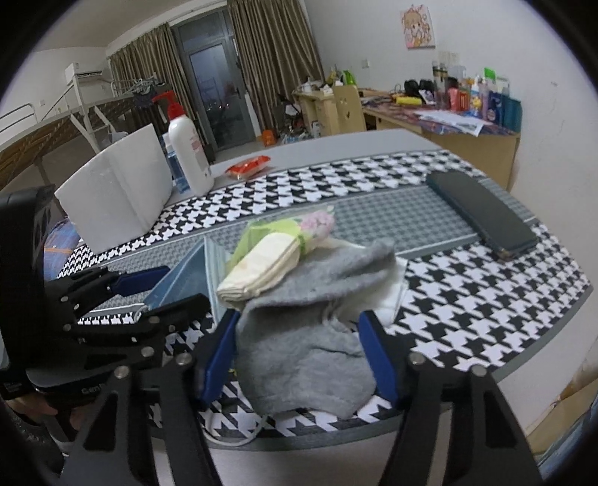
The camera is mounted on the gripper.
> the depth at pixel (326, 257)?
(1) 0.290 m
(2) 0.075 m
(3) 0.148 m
(3)
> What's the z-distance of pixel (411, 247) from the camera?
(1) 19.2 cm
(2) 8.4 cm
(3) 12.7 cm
(1)
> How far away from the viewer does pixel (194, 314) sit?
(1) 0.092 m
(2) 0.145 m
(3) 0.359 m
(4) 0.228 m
(2)
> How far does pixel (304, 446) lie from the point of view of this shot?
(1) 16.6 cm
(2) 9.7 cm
(2)
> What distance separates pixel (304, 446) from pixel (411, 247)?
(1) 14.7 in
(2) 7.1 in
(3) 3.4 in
(2)
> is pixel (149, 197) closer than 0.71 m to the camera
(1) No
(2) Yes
(2)
